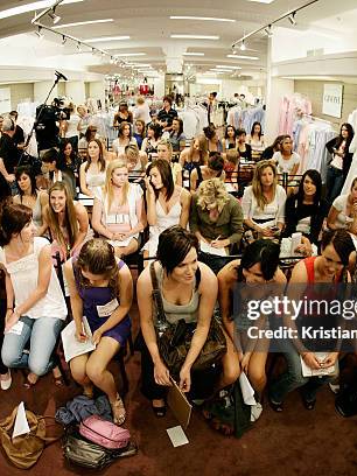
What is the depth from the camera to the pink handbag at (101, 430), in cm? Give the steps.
Edge pixels: (80, 422), (128, 444)
Actual size across the line of sight ≈ 35.2 cm
Size in pixels = √((128 − 80)² + (444 − 422)²) = 53 px
Focal length ≈ 390 px
Distance from the camera = focal length × actual size / size in pixels = 390 × 35.2 / 53 = 259.0 cm
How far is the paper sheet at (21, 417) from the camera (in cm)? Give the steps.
Edge pixels: (20, 402), (27, 434)
Actual size across the line of sight ≈ 21.7 cm
Size in pixels = √((27 − 20)² + (434 − 402)²) = 33 px
Distance from the camera = focal length × actual size / size in pixels = 390 × 21.7 / 33 = 256.5 cm
